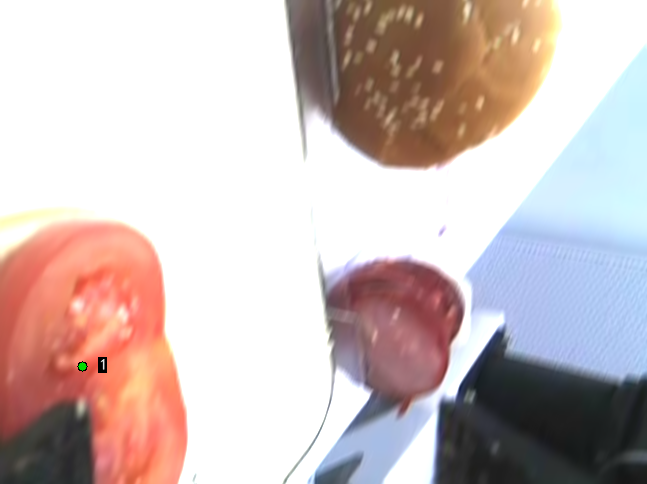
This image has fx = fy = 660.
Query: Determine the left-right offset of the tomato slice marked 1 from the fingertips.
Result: 4.5 cm left
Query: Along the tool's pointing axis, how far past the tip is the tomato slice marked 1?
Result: About 4.7 cm
